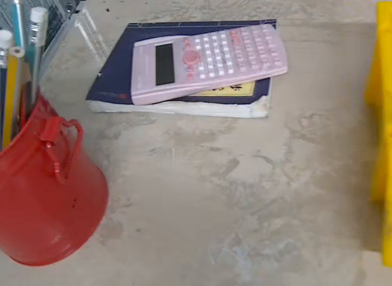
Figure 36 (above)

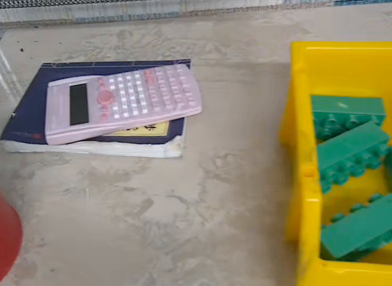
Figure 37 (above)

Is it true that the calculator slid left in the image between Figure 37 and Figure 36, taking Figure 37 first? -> no
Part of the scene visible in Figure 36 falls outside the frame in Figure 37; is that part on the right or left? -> left
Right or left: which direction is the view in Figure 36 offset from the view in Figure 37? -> left
